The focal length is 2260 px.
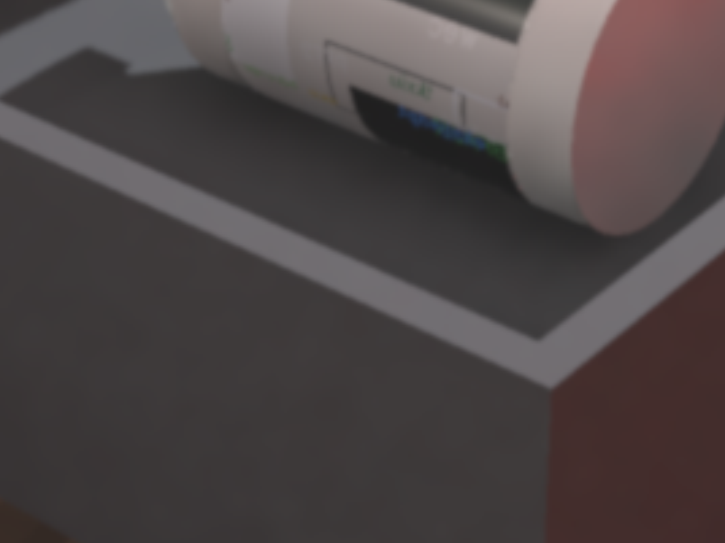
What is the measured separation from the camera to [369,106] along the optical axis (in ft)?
1.501

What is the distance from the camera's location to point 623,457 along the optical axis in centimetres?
31.9

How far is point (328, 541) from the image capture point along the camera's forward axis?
0.340 meters

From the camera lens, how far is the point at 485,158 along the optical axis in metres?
0.443

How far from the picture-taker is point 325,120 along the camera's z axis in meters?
0.498

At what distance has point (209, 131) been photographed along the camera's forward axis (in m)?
0.494

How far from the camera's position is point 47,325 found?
36.3 cm

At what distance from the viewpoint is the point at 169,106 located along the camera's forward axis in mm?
503

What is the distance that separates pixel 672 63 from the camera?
0.444 m
